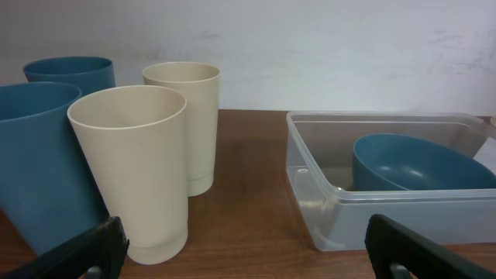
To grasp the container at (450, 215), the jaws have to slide right.
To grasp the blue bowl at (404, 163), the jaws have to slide right.
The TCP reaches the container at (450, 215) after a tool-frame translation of 211 millimetres right, 113 millimetres down and 128 millimetres forward.
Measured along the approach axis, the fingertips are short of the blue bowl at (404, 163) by 277 millimetres.
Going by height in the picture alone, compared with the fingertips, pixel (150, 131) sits higher.
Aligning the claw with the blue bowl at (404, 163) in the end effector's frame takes 253 millimetres right and 140 millimetres down.
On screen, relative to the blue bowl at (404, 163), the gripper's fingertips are lower.
